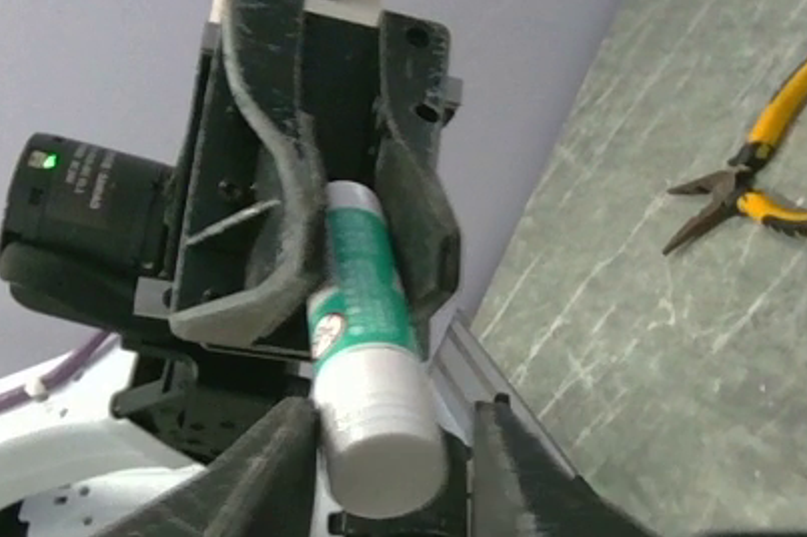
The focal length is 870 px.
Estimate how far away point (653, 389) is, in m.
0.527
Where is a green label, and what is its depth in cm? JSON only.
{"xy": [361, 313], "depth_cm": 15.6}
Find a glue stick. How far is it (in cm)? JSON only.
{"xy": [383, 447], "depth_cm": 13.3}
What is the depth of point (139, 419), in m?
0.377
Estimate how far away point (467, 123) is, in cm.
74.9
